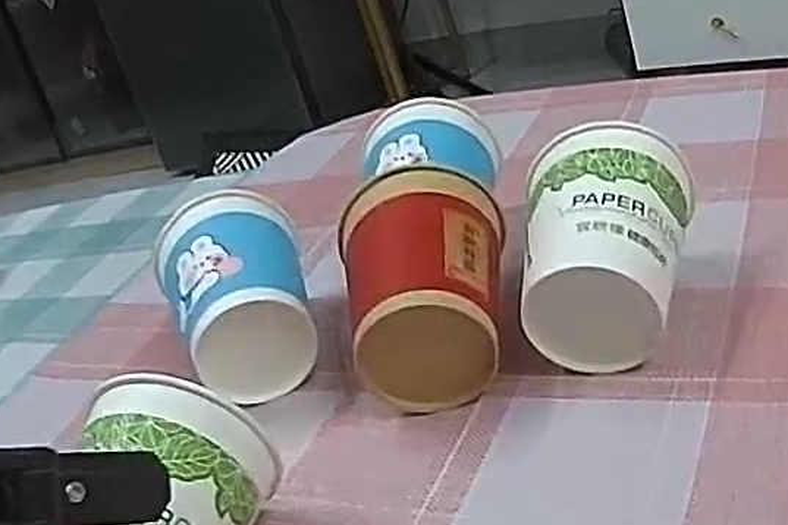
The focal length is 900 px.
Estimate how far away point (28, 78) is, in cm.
249.4
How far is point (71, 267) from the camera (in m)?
0.893
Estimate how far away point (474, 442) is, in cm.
33.1
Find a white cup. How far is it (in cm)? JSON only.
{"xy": [614, 200], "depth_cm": 33.0}
